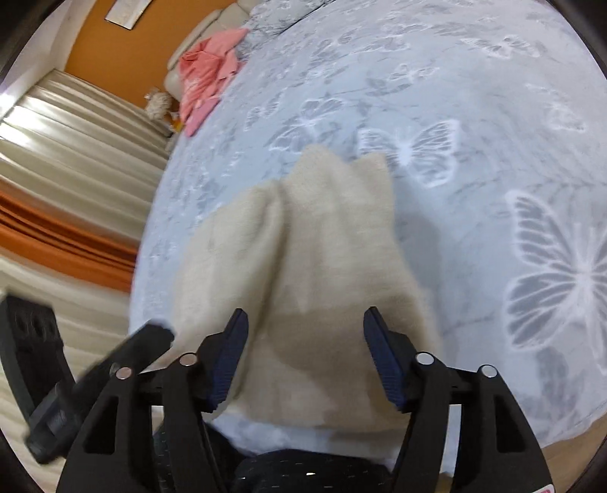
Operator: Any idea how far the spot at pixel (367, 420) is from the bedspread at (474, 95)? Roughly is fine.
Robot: About 31 centimeters, straight-line.
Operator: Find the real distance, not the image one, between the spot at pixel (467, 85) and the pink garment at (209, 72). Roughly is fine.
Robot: Somewhere around 144 centimeters.
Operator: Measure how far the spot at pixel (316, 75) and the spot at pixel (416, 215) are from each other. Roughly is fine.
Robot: Somewhere around 38 centimeters.
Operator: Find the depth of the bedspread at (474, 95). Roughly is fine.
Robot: Around 15 centimeters.
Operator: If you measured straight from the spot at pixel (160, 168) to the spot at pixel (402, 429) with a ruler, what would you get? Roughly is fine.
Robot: roughly 228 centimeters
